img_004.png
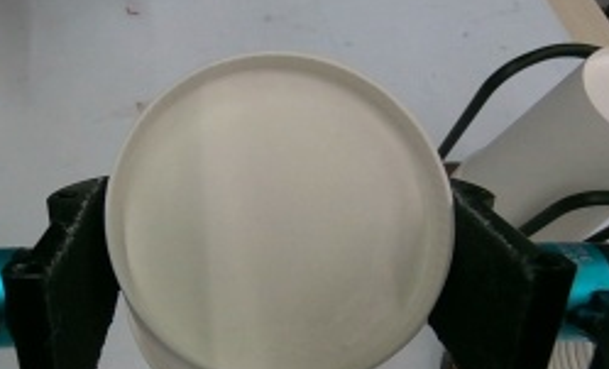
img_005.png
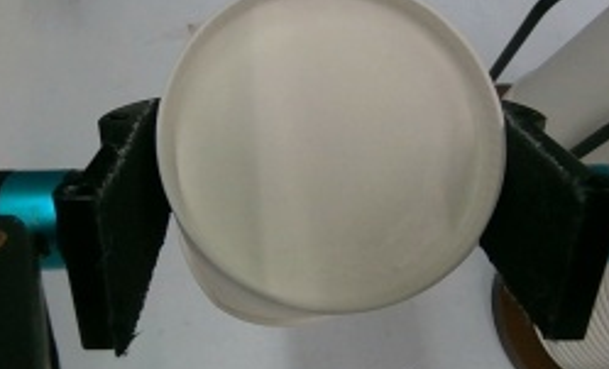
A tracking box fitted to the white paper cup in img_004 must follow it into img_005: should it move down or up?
up
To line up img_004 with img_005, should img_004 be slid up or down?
up
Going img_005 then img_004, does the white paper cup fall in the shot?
yes
